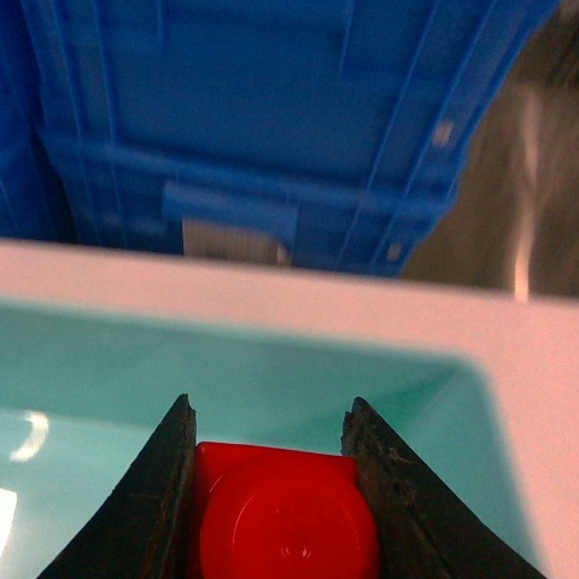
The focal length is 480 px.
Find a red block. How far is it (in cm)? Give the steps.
Location: (279, 513)
Edge pixels: (193, 510), (369, 510)
Apparent size = 369 - 193 = 176 px
Actual size ≈ 2.8 cm
Depth = focal length * actual size / apparent size = 480 * 2.8 / 176 = 7.6 cm
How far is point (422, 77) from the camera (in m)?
0.279
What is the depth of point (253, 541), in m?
0.068
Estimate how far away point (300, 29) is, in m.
0.268
